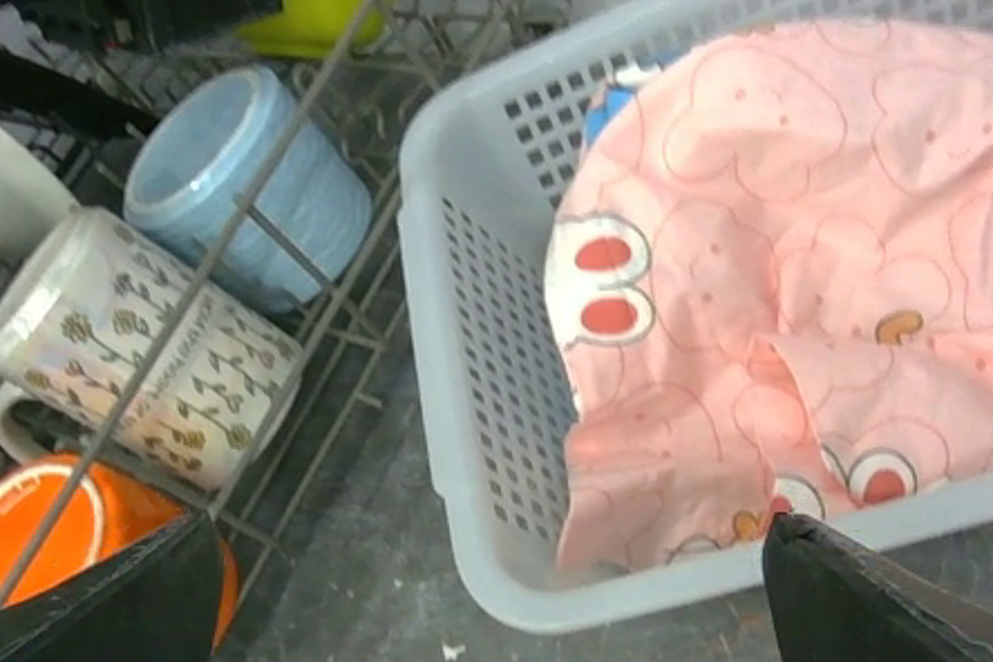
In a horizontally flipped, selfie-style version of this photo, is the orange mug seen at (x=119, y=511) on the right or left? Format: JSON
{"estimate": "right"}
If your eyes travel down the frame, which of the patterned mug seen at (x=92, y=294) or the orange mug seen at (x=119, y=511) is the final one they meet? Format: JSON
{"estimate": "the orange mug"}
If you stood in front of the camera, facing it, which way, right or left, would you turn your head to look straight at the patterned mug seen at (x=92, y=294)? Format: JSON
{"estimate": "right"}
